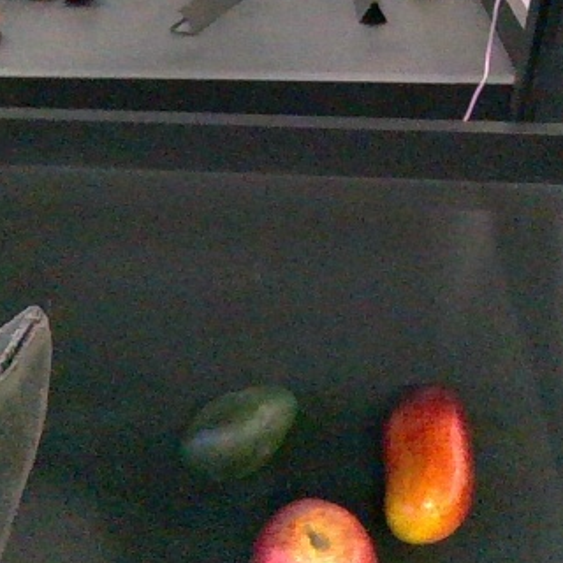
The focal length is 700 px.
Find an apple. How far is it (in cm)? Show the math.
Position in the image: (314, 551)
Edge pixels: (255, 546), (373, 546)
Apparent size = 373 - 255 = 118 px
Real size ≈ 7.2 cm
Depth = focal length · real size / apparent size = 700 · 7.2 / 118 = 42.7 cm
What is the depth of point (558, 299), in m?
0.68
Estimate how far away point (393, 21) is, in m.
1.21
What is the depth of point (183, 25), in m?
1.20
